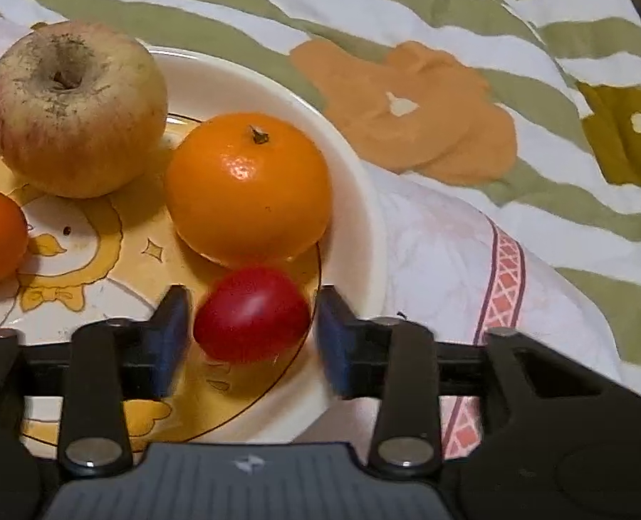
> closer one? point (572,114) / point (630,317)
Point (630,317) sits closer.
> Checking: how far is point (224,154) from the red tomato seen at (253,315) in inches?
About 2.5 inches.
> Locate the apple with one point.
(77,109)
